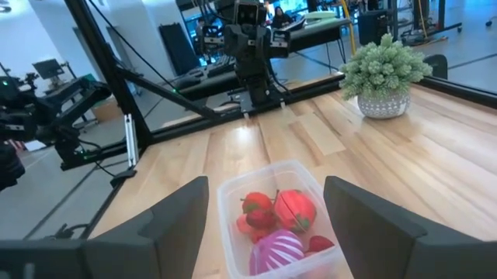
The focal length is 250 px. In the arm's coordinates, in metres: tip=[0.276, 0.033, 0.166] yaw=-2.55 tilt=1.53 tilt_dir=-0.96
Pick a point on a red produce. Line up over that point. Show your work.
Red produce: pixel (281, 209)
Going straight down, the gripper lands: below the picture
Offset right in the picture: about -0.013 m
Offset up in the picture: about 0.142 m
Picture right, in the arm's axes = (cos(yaw), sin(yaw)) = (cos(-2.55), sin(-2.55)) = (-0.830, -0.558)
Picture up, in the arm's axes = (-sin(yaw), cos(yaw)) = (0.558, -0.830)
Move = offset right * picture right + offset up * picture up = -0.013 * (-0.830, -0.558) + 0.142 * (0.558, -0.830) = (0.090, -0.111) m
Target = tip + move = (0.276, 0.033) + (0.090, -0.111) = (0.366, -0.078) m
Distance to move = sqrt(0.090^2 + (-0.111)^2) = 0.143 m
Lined up already (within 0.02 m)? 0.143 >= 0.02, so no
